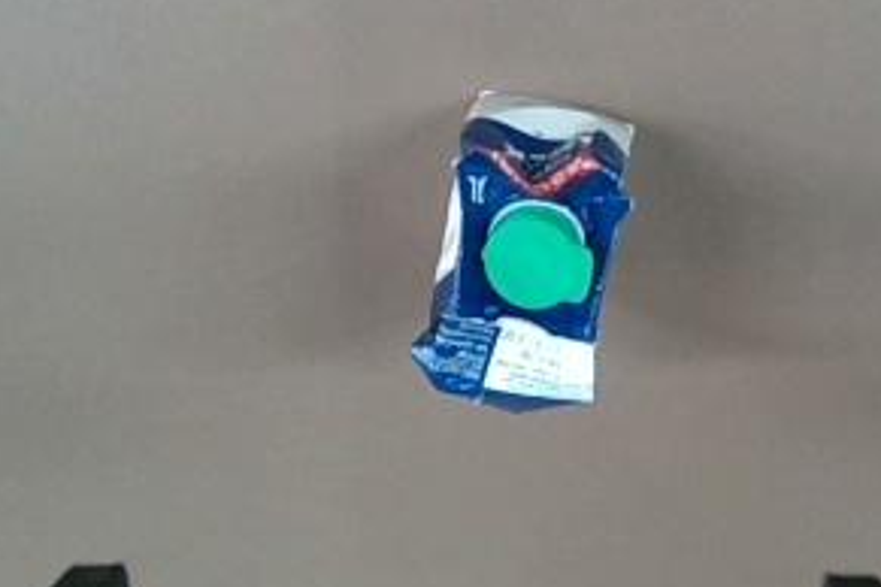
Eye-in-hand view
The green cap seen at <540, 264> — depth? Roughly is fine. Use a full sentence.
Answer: From the lens, the green cap seen at <540, 264> is about 37 centimeters away.
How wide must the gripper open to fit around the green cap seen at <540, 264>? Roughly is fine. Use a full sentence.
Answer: Side to side, the width of the green cap seen at <540, 264> is about 3 centimeters.
